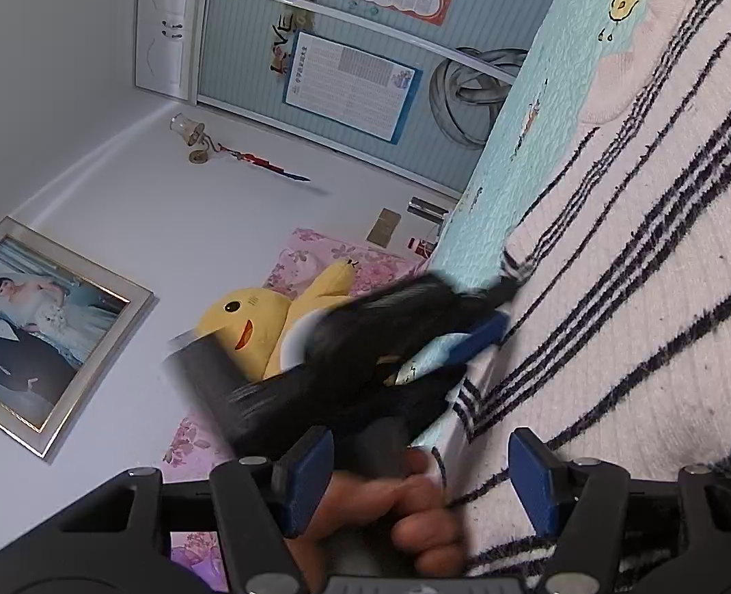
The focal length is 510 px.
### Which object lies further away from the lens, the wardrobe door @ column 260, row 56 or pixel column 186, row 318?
That would be the wardrobe door @ column 260, row 56.

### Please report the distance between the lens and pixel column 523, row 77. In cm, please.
The camera is 95.2 cm from pixel column 523, row 77.

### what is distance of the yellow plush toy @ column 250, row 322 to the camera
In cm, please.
132.2 cm.

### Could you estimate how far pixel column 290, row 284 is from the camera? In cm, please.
Looks like 171.5 cm.

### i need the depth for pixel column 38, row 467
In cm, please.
Maybe 128.2 cm.

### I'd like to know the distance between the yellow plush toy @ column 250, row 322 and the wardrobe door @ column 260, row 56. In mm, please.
About 1591 mm.

